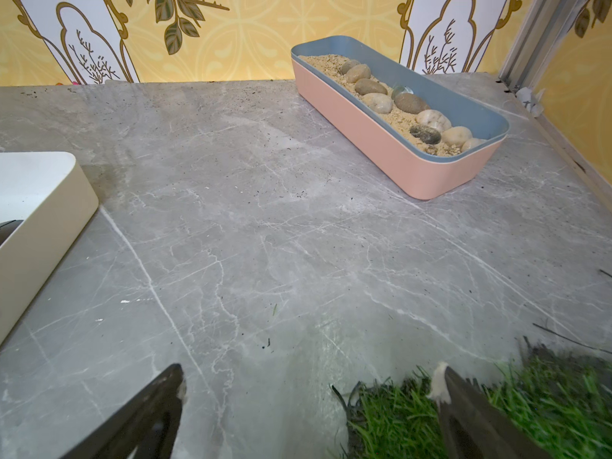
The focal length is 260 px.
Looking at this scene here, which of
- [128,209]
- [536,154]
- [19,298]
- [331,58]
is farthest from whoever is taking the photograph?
[331,58]

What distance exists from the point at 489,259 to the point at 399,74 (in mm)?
226

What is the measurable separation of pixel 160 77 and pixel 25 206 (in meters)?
0.31

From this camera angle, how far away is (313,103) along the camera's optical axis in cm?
33.8

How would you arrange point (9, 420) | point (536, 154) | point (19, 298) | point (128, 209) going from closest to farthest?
point (9, 420)
point (19, 298)
point (128, 209)
point (536, 154)

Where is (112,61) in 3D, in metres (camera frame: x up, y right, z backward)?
(0.267, -0.331, -0.430)

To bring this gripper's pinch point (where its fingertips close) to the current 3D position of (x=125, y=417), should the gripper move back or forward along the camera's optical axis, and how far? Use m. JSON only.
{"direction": "back", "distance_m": 0.027}

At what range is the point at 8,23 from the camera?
39.1cm

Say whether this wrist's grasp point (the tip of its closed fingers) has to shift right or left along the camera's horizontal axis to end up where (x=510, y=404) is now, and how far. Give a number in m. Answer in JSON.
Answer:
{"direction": "right", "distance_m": 0.101}

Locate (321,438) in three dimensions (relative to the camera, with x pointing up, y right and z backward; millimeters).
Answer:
(-101, 8, -134)

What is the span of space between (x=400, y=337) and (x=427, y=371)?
0.072ft

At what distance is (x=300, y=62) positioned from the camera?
0.33 m

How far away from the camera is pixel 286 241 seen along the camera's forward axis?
0.21 m

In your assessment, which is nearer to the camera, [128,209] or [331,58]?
[128,209]

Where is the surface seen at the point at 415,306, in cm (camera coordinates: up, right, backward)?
(-4.9, 7.5, -17.9)

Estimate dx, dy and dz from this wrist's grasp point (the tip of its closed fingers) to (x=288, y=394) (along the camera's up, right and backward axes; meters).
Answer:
(-0.037, -0.008, -0.051)

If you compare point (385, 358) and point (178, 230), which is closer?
point (385, 358)

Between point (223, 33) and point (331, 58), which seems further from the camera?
point (223, 33)

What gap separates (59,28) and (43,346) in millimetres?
486

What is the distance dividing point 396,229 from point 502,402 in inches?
4.84

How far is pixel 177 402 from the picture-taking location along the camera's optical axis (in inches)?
3.60

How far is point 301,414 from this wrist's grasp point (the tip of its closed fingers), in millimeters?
63

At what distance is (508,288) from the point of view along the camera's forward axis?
18.8cm

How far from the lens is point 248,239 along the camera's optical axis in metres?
0.22

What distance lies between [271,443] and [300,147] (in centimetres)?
25.0

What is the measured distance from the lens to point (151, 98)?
0.38m

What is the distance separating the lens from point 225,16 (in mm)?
395
